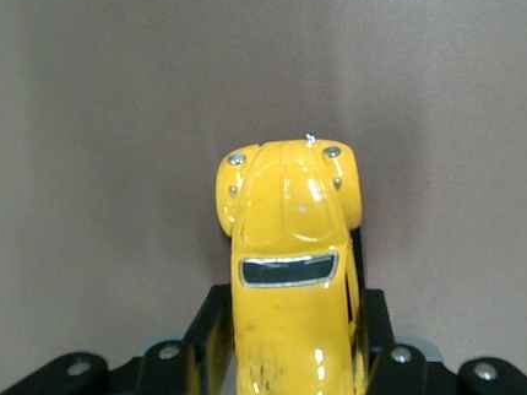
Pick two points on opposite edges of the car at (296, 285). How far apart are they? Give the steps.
Real span ≈ 3.8 cm
Edge pixels: (231, 288), (360, 283)
Span in the image = sqrt((360 - 231)^2 + (288 - 283)^2) = 129 px
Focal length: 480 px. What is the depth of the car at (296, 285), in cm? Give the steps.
Distance from the camera = focal length * real span / span in the image = 480 * 3.8 / 129 = 14.1 cm
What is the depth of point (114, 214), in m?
0.172
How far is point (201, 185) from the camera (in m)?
0.171
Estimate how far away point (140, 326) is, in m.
0.174
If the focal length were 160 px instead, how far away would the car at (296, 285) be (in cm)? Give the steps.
Distance from the camera = focal length * real span / span in the image = 160 * 3.8 / 129 = 4.7 cm
